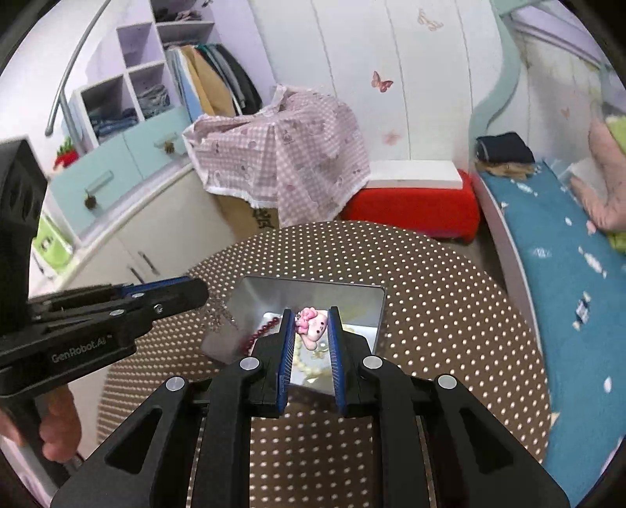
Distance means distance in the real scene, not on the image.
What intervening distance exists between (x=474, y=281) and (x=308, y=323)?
225mm

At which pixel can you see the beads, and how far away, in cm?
[260, 330], 26.6 cm

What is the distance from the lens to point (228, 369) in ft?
0.246

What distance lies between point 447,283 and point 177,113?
1.240m

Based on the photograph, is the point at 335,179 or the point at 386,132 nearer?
the point at 335,179

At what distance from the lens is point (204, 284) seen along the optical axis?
0.144m

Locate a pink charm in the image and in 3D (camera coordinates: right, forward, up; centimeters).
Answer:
(311, 326), at (0.1, 12.8, -3.6)

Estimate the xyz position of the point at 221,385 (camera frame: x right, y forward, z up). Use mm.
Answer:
(-28, 67, -40)

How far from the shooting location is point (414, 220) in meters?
1.191

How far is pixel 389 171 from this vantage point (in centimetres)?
123.9

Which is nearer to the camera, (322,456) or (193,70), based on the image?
(322,456)

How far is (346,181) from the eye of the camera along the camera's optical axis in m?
1.166

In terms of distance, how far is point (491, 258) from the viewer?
1.060 meters

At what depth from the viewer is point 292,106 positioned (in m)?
1.118

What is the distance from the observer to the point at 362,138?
121.6 cm

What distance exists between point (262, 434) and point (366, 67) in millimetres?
1533

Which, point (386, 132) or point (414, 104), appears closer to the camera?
point (414, 104)

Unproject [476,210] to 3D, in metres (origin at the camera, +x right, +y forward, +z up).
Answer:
(0.874, 1.026, 0.261)

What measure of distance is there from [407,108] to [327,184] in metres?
0.724
